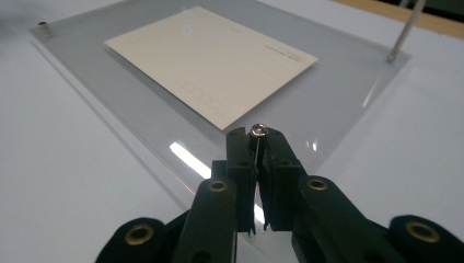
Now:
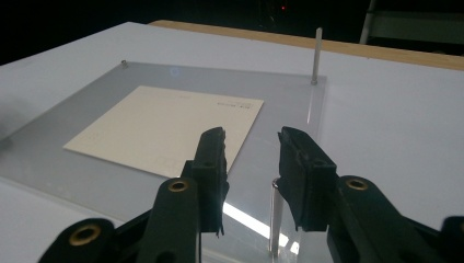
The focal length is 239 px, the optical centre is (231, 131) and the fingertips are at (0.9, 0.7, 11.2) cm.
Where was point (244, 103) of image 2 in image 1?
[295, 54]
